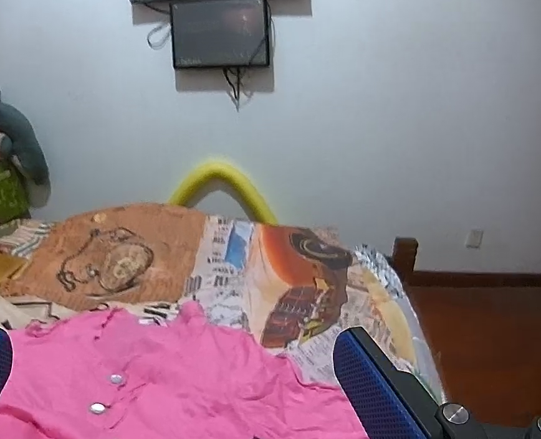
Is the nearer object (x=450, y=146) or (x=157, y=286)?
(x=157, y=286)

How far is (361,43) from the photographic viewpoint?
1463 mm

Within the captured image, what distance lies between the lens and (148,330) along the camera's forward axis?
0.50m

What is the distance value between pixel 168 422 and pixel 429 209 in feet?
5.26

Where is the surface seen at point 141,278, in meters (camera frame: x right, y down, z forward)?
(-0.253, 0.119, 0.729)

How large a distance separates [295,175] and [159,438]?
140.5 centimetres

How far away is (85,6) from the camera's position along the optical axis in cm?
140.8

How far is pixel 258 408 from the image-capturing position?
384 millimetres

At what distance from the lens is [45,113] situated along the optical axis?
1577 mm

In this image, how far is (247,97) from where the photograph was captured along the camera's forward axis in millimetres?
1554

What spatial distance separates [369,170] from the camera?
1643mm

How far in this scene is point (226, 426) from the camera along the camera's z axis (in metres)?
0.37

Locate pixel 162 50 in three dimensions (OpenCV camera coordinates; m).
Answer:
(-0.429, -0.731, 1.489)

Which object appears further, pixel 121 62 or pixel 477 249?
pixel 477 249

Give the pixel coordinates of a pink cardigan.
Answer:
[114, 435]

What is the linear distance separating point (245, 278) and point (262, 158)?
3.257ft

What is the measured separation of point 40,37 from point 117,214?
3.980ft

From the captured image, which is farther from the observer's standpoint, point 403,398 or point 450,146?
point 450,146
